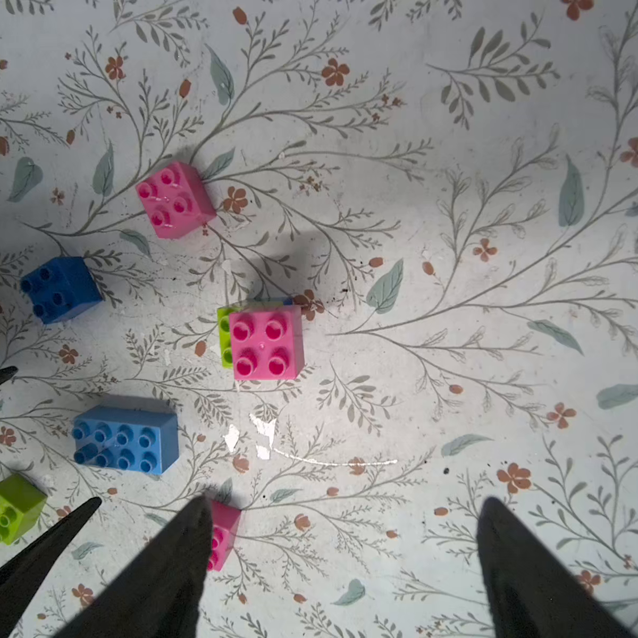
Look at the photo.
Operator: gripper pushed 0.063 m where it points... still short of the pink brick near (174,198)? (Y/N)
Robot: Y
Operator: How far forward along the approach axis does the pink square near (223,514) sit relative to the gripper's fingertips?
Robot: 0.099 m
Operator: Is the target, the pink square near (223,514), left or right of where the fingers are?
Robot: left
Operator: need to line up on the pink brick near (174,198), how much each way
Robot: left: 0.102 m, then up: 0.051 m
Operator: Please say distance from gripper finger tip until the lime green brick near (14,501).
Robot: 0.306 m
